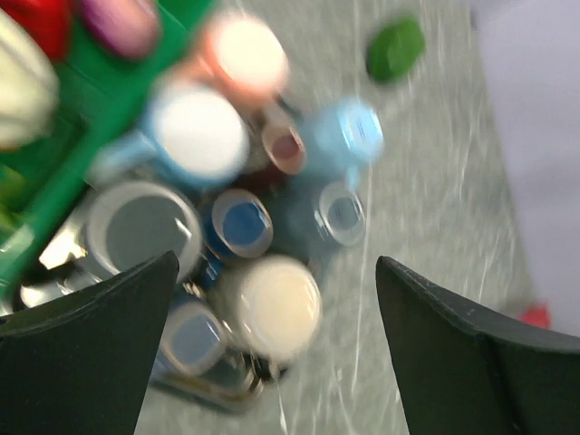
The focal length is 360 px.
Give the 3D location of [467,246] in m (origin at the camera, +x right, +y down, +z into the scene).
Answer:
(0.307, 0.047, 0.606)

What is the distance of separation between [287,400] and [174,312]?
205mm

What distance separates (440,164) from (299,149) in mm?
365

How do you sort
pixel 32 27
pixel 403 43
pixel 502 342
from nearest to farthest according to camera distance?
1. pixel 502 342
2. pixel 32 27
3. pixel 403 43

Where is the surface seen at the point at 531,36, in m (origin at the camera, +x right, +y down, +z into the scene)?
(0.478, -0.360, 0.690)

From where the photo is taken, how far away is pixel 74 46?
1.032 feet

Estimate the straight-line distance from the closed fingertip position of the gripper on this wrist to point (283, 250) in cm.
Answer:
20.4

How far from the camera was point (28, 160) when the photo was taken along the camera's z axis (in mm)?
286

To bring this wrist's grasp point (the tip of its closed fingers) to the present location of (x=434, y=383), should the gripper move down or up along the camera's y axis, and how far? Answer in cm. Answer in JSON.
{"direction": "down", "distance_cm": 2.4}

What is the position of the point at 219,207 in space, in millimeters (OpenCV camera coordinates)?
(-56, -10, 287)

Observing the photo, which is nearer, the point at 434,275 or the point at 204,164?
the point at 204,164

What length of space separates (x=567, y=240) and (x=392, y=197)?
43.7 centimetres

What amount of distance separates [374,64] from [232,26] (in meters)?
0.273

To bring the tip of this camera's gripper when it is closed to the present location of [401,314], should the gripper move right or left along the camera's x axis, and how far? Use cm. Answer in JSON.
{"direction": "right", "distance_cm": 4.2}

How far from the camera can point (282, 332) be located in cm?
29.5

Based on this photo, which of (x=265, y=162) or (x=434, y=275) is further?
(x=434, y=275)

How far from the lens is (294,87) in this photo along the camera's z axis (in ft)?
1.485

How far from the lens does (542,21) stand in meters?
0.673

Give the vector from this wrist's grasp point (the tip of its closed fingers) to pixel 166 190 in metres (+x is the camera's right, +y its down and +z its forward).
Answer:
(-0.084, -0.039, 0.110)

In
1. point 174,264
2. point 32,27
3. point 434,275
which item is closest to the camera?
point 174,264

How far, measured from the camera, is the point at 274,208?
1.135 ft

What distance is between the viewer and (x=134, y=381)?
0.111 meters

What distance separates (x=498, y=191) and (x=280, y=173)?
0.556 m

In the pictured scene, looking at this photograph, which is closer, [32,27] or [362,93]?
[32,27]

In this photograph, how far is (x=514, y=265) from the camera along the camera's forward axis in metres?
0.682

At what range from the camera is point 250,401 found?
360 mm

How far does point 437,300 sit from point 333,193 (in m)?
0.223
